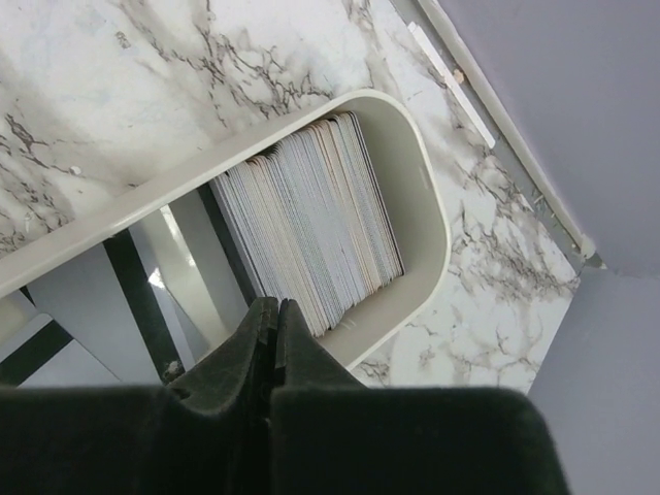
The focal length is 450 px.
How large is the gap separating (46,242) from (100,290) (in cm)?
3.4

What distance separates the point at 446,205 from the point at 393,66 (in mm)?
104

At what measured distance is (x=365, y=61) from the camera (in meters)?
0.27

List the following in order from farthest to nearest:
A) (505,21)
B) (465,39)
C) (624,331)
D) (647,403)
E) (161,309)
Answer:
(624,331)
(647,403)
(465,39)
(505,21)
(161,309)

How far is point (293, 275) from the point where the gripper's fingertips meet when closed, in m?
0.05

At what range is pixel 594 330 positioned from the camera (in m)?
0.45

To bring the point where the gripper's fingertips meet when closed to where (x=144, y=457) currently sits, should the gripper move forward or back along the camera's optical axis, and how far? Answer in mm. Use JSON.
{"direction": "back", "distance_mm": 117}

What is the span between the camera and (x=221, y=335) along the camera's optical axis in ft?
0.77

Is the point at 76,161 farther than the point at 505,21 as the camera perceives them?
No

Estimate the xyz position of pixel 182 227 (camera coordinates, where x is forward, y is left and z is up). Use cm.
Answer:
(21.6, 7.3, 1.0)

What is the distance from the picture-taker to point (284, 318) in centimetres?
12.1

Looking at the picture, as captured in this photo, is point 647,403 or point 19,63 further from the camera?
point 647,403

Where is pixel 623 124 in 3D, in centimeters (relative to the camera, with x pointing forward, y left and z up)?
(32.1, -20.0, 8.5)

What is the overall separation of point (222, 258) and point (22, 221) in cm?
9.2

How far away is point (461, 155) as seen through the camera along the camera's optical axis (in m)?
0.33

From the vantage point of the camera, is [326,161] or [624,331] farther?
[624,331]

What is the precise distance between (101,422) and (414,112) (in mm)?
298

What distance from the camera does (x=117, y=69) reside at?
195 millimetres

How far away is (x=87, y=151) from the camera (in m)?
0.19

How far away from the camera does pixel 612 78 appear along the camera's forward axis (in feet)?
0.97

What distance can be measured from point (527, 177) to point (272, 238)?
27.8 cm

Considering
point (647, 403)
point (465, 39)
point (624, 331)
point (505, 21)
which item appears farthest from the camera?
point (624, 331)

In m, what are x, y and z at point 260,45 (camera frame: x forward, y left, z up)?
(0.233, 0.037, 0.106)

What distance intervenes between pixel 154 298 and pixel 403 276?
0.12 meters

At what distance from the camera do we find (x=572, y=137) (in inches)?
14.01

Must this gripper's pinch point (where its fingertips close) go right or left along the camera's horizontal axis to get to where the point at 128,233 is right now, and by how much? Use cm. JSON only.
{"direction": "left", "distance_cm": 7.7}

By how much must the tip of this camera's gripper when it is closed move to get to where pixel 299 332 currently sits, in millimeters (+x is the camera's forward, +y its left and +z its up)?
(-40, -9, -1)
